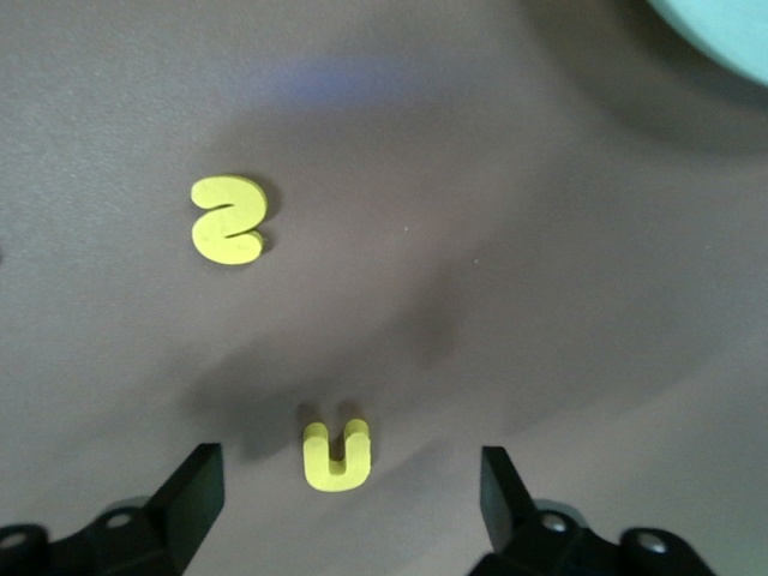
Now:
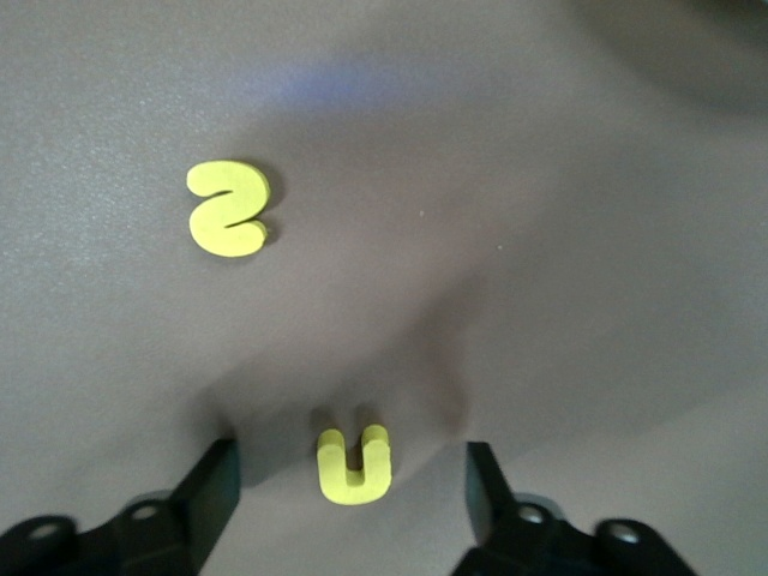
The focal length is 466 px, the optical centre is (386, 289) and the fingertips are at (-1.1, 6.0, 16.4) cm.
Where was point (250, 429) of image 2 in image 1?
[240, 421]
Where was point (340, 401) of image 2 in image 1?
[325, 397]
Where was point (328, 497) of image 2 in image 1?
[311, 484]
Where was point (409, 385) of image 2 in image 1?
[390, 383]
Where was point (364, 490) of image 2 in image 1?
[345, 478]
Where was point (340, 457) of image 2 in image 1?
[323, 447]
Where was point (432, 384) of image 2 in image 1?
[411, 382]
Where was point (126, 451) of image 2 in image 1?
[122, 441]
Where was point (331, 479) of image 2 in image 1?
[315, 468]
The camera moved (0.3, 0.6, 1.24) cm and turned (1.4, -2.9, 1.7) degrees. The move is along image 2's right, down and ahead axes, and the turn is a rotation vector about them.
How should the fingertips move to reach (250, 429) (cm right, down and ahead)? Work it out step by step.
In image 1: (240, 421)
Lens distortion: small
With the camera's turn undone = (240, 421) rotated by (-1.4, 2.9, -1.7) degrees = (269, 435)
Shift in x = 269 - 250 = 19 px
Pixels from centre = 269 - 386 = -117 px
Depth = (focal length * move right - pixels from centre * move ahead) / shift = (466 * 0.3 - (-117) * 1.24) / 19 = (139.8 - (-145.08)) / 19 = 284.88 / 19 = 15.0 cm
Right of the camera = (x - centre x) * depth / focal length = (250 - 386) * 15.0 / 466 = -4.4 cm
Down from the camera = (y - centre y) * depth / focal length = (429 - 289) * 15.0 / 466 = 4.5 cm
Offset = (right, down, depth) - fingertips = (-4.4, 4.5, 15.0) - (-1.1, 6.0, 16.4) = (-3.3, -1.5, -1.4) cm
Would the fingertips close on that exact spot? maybe
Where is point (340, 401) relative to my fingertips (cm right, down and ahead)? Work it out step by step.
In image 1: (325, 397)
Lens distortion: small
With the camera's turn undone = (325, 397) rotated by (-1.4, 2.9, -1.7) degrees = (352, 410)
Shift in x = 352 - 340 = 12 px
Pixels from centre = 352 - 386 = -34 px
Depth = (focal length * move right - pixels from centre * move ahead) / shift = (466 * 0.3 - (-34) * 1.24) / 12 = (139.8 - (-42.16)) / 12 = 181.96 / 12 = 15.2 cm
Right of the camera = (x - centre x) * depth / focal length = (340 - 386) * 15.2 / 466 = -1.5 cm
Down from the camera = (y - centre y) * depth / focal length = (401 - 289) * 15.2 / 466 = 3.7 cm
Offset = (right, down, depth) - fingertips = (-1.5, 3.7, 15.2) - (-1.1, 6.0, 16.4) = (-0.4, -2.3, -1.2) cm
Would the fingertips close on that exact spot? no
